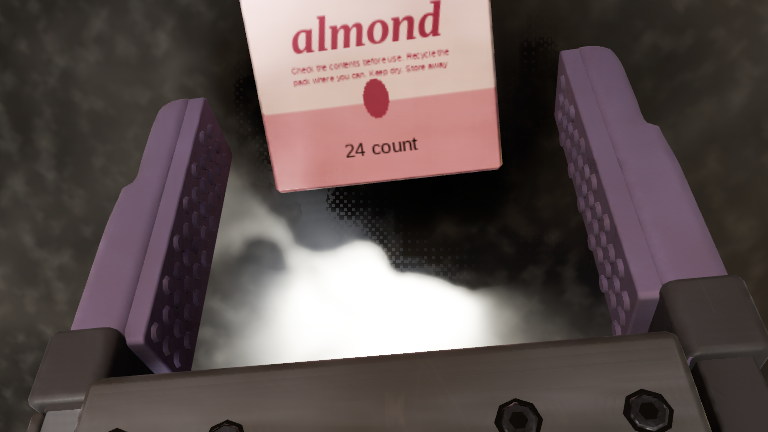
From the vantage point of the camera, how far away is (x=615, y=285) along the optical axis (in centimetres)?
9.3

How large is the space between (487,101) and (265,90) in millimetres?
46

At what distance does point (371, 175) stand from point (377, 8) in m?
0.035

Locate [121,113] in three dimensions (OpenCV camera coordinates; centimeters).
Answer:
(-6.4, -2.5, 15.4)

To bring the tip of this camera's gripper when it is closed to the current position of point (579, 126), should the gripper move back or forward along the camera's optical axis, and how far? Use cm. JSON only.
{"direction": "back", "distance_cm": 2.0}

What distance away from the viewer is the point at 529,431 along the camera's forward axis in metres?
0.064

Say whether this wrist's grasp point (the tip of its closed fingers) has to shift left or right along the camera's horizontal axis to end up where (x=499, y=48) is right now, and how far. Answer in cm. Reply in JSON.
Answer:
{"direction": "right", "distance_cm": 2.6}

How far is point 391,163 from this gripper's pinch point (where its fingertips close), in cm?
1.3

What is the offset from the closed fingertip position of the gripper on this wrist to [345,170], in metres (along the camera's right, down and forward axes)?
(-0.008, 0.013, 0.008)

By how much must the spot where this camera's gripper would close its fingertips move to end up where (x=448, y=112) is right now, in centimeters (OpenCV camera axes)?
(1.4, 0.1, 0.3)

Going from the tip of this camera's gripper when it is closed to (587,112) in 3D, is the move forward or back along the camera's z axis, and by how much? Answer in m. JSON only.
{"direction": "back", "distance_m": 0.022}

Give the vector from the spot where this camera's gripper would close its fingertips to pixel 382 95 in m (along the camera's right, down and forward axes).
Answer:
(0.000, -0.002, 0.002)

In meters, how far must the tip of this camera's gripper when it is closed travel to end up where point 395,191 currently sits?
0.032

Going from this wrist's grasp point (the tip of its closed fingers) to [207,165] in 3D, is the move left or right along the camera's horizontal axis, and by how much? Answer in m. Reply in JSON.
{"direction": "left", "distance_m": 0.034}

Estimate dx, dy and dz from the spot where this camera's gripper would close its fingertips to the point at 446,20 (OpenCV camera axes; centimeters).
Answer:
(1.3, -1.6, -0.3)

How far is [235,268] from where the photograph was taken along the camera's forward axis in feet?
0.544

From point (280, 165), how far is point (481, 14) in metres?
0.052

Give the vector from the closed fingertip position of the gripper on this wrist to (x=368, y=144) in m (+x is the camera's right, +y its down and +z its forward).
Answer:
(-0.003, 0.007, 0.006)

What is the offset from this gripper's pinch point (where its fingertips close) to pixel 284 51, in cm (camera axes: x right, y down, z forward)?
(-2.0, -1.1, 0.1)

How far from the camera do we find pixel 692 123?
146 mm
